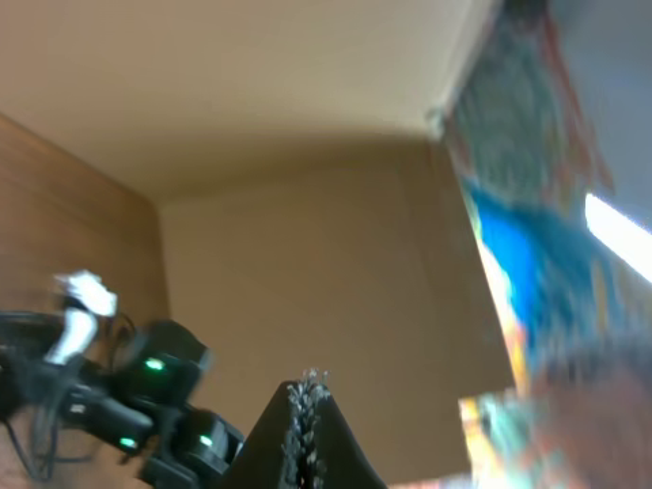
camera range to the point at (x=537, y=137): 254 cm
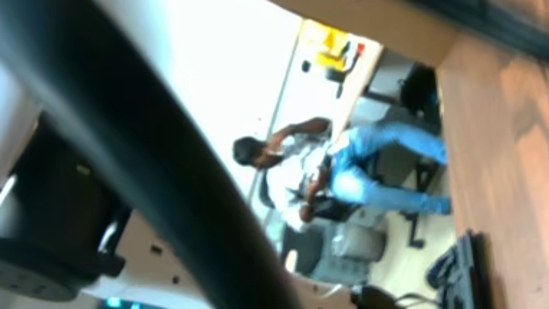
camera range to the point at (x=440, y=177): 248 cm
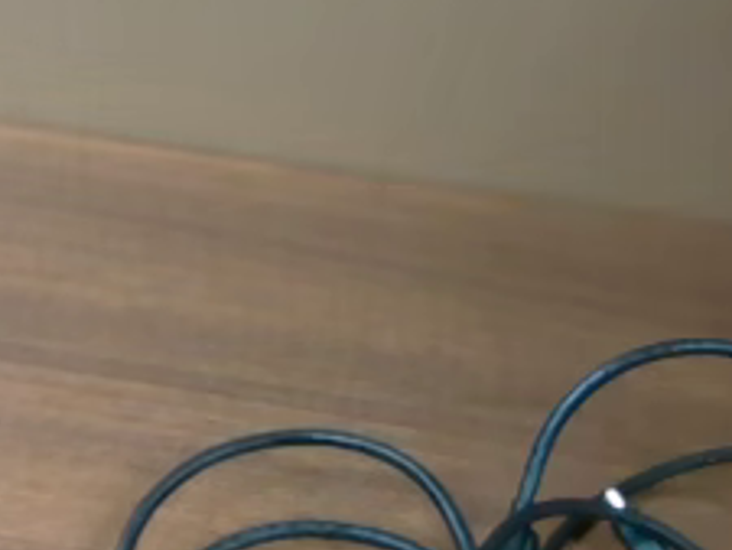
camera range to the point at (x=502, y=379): 47 cm
